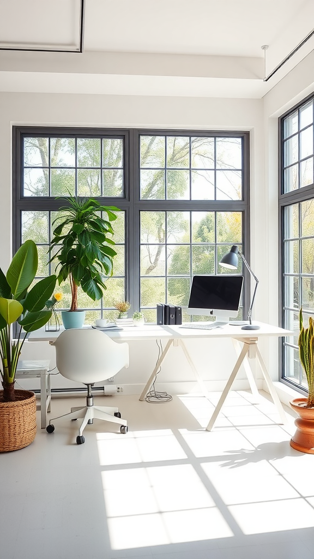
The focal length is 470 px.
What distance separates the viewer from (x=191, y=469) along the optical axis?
2869 mm

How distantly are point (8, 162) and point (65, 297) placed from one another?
1.40 meters

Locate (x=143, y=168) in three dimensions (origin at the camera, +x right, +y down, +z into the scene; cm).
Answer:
(-14, -113, 475)

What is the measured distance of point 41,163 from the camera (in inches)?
183

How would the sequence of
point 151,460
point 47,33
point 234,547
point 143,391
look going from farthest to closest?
point 143,391, point 47,33, point 151,460, point 234,547

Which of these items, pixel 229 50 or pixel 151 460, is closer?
pixel 151 460

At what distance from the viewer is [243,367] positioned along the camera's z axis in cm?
480

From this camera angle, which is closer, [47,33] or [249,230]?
[47,33]

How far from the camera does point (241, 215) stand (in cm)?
490

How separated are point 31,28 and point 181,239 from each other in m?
2.31

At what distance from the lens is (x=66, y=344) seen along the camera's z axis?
3.31 metres

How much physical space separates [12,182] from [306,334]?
3080mm

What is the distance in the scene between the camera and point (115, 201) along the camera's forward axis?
4691 millimetres

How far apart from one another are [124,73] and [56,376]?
2.88 metres

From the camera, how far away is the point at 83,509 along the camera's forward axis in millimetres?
2387

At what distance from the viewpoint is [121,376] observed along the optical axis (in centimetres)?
466

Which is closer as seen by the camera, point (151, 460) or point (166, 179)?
point (151, 460)

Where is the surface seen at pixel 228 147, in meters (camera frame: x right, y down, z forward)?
(0.75, -1.39, 4.91)

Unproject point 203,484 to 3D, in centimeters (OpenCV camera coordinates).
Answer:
(26, 117, 265)

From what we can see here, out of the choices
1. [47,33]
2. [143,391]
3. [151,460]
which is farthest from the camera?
[143,391]

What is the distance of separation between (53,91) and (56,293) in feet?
6.42

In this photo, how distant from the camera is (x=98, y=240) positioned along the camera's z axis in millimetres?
4051

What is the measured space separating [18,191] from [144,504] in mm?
3239
